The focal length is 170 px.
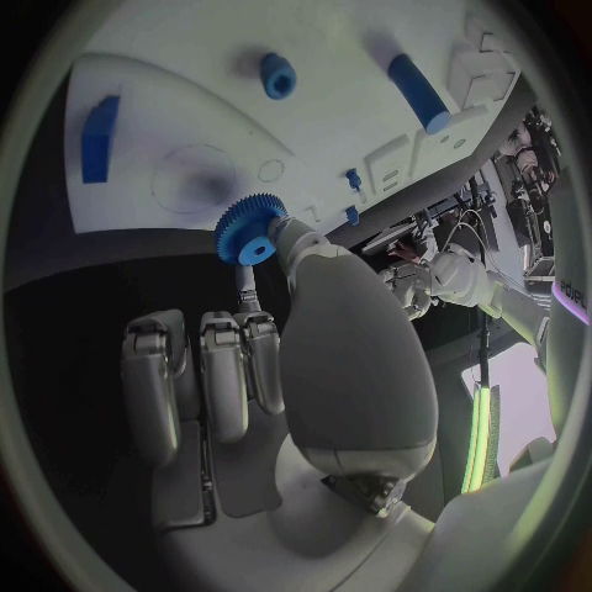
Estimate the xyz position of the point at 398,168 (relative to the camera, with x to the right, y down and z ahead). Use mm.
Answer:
(143, -137, 169)

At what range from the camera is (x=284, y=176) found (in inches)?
5.57

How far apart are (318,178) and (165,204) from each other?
0.150 meters

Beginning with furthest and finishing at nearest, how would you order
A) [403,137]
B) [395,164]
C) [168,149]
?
1. [395,164]
2. [403,137]
3. [168,149]

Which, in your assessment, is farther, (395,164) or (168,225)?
(395,164)

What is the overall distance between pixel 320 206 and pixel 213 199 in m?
0.152

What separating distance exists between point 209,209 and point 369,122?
0.156m

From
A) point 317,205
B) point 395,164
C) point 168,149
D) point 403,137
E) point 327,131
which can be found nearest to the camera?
point 168,149

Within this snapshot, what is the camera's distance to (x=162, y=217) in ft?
0.367

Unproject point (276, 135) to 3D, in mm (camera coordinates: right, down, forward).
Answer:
(-9, -80, 84)

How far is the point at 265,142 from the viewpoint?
9.7cm

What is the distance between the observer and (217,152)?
88 mm

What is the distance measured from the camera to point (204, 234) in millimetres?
183

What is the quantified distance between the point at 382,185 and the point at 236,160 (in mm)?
212

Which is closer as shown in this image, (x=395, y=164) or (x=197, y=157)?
(x=197, y=157)

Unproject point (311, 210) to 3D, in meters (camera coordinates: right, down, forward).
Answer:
(0.028, -0.100, 0.227)

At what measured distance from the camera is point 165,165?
0.245 ft

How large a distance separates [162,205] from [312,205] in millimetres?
180

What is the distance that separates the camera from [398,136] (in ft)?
0.399

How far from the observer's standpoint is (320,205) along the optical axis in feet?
0.735

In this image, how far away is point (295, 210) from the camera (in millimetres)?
210

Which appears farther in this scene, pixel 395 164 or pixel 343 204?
pixel 343 204

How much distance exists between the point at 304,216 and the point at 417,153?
0.174m
